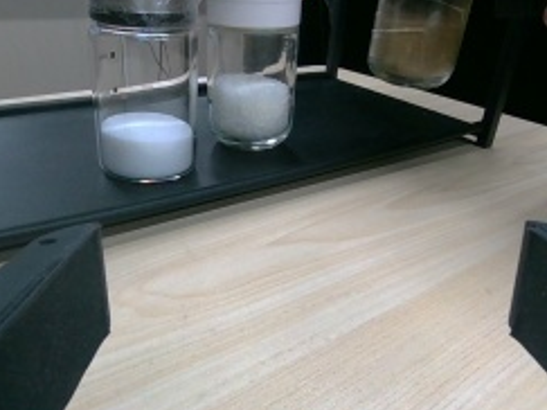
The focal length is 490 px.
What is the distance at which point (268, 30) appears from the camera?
0.293 m

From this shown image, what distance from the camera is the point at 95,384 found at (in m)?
0.163

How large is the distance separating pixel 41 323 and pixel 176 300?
0.440ft

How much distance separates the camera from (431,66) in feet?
1.064

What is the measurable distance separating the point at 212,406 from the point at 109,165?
16.8 centimetres

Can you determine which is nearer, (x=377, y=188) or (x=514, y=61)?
(x=377, y=188)

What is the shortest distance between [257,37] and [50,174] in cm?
14.6

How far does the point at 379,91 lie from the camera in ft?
1.826

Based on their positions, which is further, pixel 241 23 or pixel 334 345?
pixel 241 23

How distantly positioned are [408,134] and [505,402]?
257 mm

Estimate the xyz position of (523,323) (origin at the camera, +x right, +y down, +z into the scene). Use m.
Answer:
(0.049, 0.023, 0.096)

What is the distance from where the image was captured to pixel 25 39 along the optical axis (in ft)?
4.832

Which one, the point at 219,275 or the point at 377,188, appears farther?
the point at 377,188

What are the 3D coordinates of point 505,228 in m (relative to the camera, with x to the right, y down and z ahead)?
(0.133, 0.014, 0.281)

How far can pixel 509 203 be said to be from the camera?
310mm

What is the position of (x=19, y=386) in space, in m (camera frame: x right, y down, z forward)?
(-0.036, 0.025, 0.067)

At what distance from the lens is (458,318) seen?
206 mm

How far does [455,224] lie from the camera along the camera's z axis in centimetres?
28.1

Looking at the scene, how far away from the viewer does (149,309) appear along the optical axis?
19.9 centimetres

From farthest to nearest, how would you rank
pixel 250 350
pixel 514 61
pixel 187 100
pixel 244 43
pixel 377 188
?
1. pixel 514 61
2. pixel 377 188
3. pixel 244 43
4. pixel 187 100
5. pixel 250 350

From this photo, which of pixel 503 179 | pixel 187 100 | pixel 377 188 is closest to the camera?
pixel 187 100

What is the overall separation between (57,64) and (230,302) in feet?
5.217

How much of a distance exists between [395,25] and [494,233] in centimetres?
14.6
